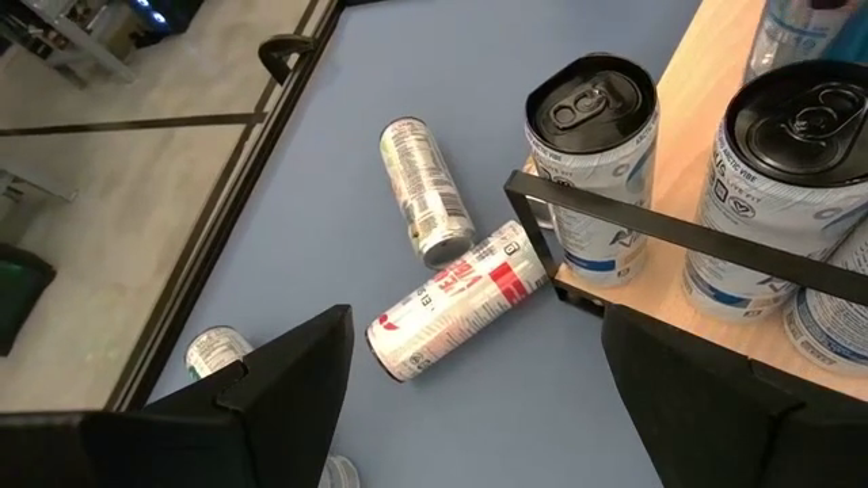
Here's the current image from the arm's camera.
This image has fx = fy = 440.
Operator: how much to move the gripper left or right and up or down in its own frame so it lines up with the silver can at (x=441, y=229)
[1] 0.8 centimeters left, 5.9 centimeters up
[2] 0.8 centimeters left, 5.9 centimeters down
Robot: 2
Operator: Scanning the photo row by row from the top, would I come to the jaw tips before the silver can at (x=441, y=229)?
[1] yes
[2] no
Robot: 2
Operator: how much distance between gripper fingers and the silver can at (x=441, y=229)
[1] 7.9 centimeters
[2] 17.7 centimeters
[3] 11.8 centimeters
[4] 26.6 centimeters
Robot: 4
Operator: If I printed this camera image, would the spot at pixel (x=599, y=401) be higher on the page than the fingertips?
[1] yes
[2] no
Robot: 2
